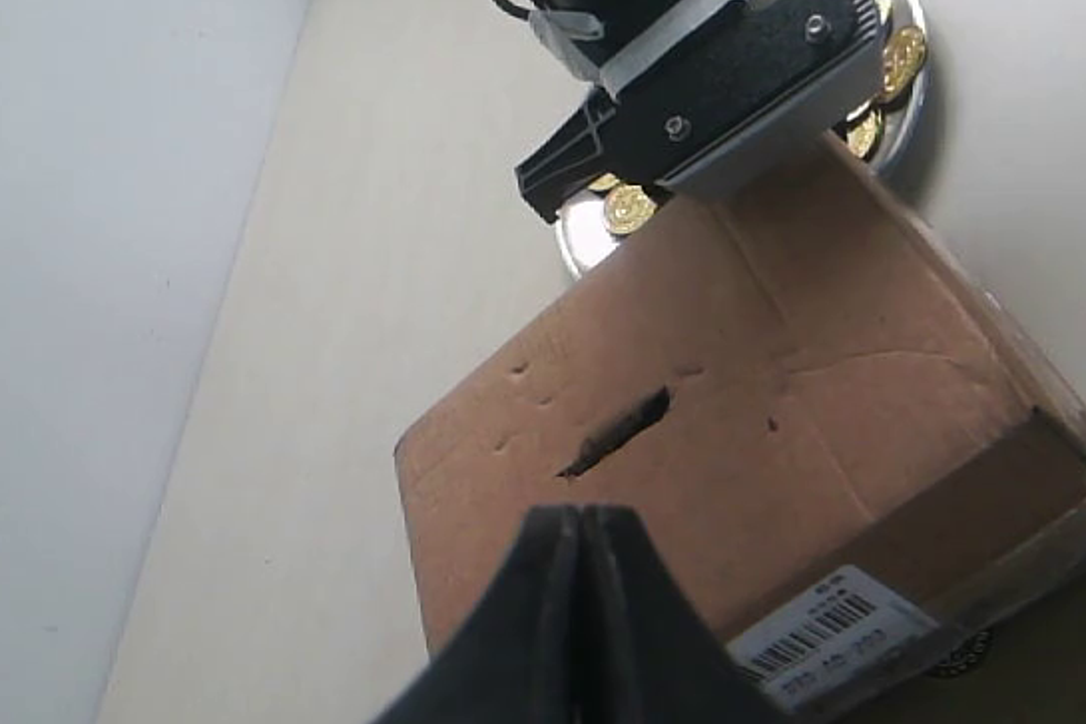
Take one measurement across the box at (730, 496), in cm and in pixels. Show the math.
Physical span: about 15.5 cm
Edges: (563, 298), (889, 683)
Span in pixels = sqrt((889 - 563)^2 + (683 - 298)^2) = 504 px
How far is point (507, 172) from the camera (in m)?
0.573
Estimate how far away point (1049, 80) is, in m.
0.370
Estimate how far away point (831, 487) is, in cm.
24.4
